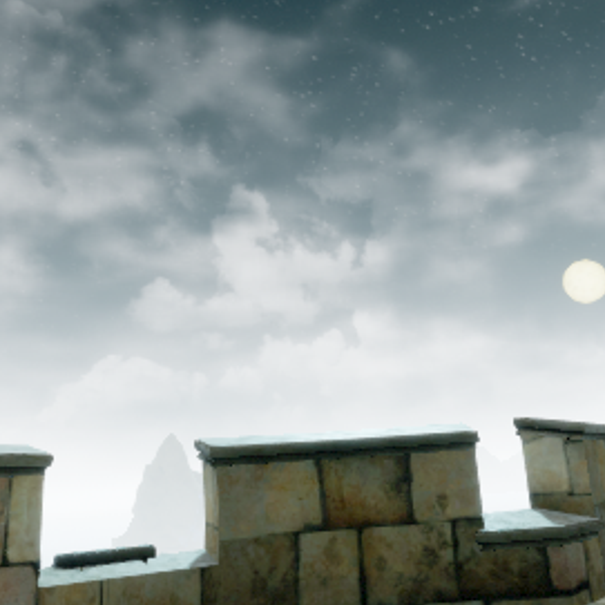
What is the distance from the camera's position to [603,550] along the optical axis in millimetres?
6346

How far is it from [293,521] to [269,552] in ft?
0.99

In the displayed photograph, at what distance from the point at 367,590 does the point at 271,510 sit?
100cm

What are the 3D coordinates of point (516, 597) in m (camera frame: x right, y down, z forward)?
(1.73, 2.37, 5.76)

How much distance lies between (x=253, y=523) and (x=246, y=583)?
1.46 feet

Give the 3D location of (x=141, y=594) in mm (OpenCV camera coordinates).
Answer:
(-1166, 2161, 5412)

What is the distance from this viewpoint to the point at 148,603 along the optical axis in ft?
17.8

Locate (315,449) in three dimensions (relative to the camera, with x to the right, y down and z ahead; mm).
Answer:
(127, 1238, 5996)

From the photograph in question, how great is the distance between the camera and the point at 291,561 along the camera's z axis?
5801 mm

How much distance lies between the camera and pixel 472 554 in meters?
5.86

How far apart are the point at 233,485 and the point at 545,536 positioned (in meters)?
2.56

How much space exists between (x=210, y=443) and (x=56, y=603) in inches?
63.5

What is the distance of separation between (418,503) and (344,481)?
25.0 inches

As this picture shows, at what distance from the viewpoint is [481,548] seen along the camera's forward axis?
19.2 feet

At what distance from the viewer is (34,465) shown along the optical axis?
5184 mm

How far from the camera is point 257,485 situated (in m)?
5.90

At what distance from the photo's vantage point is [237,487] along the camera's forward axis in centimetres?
586

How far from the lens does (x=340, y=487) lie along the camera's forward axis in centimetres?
601
